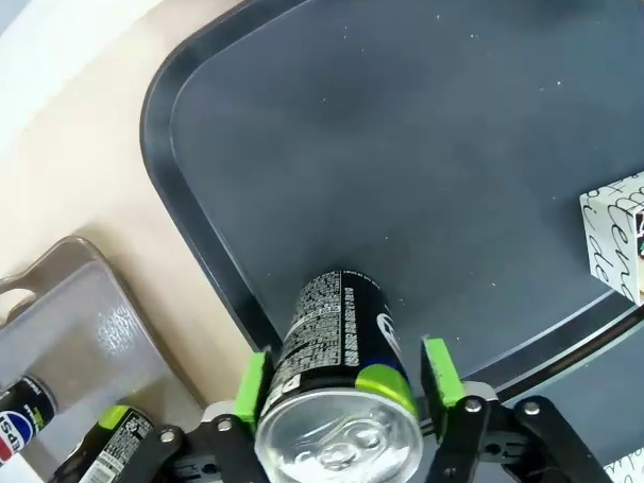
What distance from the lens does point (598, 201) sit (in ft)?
0.547

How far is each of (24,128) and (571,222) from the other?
365 millimetres

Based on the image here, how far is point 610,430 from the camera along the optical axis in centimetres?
22.8

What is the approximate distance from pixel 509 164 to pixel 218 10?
18.2 centimetres

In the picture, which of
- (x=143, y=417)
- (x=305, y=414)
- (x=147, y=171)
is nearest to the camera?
(x=305, y=414)

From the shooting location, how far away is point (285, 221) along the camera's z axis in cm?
20.9

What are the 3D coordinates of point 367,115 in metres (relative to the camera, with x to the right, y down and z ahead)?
(0.023, -0.066, 0.191)

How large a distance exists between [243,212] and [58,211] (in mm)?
138

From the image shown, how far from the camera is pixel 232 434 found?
0.280ft

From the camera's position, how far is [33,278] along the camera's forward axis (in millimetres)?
218

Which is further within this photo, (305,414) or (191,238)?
(191,238)

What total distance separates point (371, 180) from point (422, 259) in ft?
0.170

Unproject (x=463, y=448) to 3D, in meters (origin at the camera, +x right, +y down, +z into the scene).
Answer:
(0.031, 0.045, 0.072)

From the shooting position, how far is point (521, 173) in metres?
0.190

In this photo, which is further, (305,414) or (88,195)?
(88,195)

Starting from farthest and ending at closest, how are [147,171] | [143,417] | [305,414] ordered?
[143,417]
[147,171]
[305,414]

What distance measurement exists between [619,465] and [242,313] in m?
0.360

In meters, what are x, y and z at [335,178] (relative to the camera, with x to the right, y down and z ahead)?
(0.007, -0.033, 0.201)

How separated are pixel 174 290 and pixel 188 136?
95 mm

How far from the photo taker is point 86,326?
0.241 meters

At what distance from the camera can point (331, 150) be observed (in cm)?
19.7

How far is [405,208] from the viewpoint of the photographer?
0.661 feet

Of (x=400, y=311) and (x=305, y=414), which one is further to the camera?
(x=400, y=311)
